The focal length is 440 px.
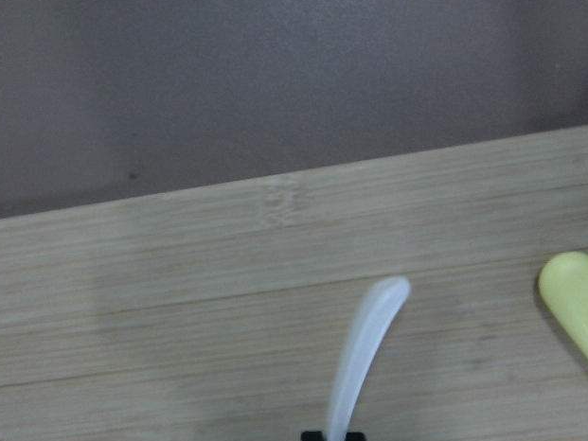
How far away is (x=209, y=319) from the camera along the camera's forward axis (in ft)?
0.53

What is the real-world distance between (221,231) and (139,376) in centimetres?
6.2

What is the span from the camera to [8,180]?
180 millimetres

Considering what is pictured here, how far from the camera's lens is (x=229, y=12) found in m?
0.17

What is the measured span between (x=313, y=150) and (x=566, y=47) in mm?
104

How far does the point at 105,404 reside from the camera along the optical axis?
0.539ft

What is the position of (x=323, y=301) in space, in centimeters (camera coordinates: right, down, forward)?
(1.1, 2.9, 15.8)

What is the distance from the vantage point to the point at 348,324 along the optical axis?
158 mm

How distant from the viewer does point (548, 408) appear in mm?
155

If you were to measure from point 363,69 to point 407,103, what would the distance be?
0.02m

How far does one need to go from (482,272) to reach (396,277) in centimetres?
3.0

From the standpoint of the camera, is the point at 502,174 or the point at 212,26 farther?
the point at 212,26

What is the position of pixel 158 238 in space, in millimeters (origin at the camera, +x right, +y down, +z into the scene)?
(-50, 7, 161)

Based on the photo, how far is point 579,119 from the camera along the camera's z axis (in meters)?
0.17

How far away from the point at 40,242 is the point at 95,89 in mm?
65

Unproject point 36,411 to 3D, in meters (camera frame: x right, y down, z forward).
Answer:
(-0.098, 0.072, 0.166)

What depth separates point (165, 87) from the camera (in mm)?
176

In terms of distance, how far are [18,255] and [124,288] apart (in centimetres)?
4.2

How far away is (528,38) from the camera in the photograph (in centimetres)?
16.7
